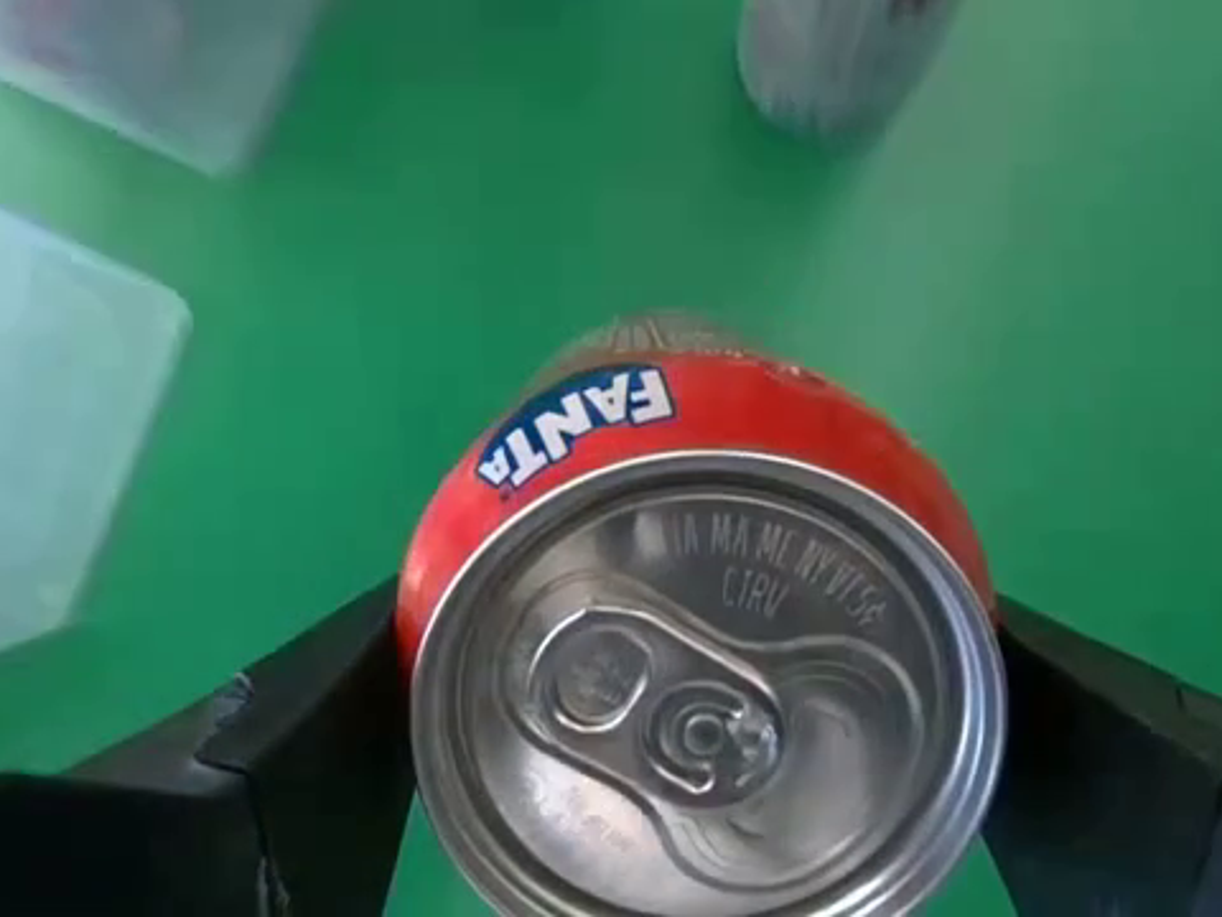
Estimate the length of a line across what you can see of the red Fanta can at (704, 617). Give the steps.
Real size ~ 5.4 cm
Endpoints: (395, 617), (991, 617)
Apparent size = 991 - 395 = 596 px
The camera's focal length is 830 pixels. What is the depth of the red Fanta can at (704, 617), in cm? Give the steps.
Depth = focal length * real size / apparent size = 830 * 5.4 / 596 = 7.5 cm
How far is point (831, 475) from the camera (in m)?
0.07
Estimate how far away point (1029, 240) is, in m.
0.30
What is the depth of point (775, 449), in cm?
7.3
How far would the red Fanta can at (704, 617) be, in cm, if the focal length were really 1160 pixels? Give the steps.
Depth = focal length * real size / apparent size = 1160 * 5.4 / 596 = 10.5 cm
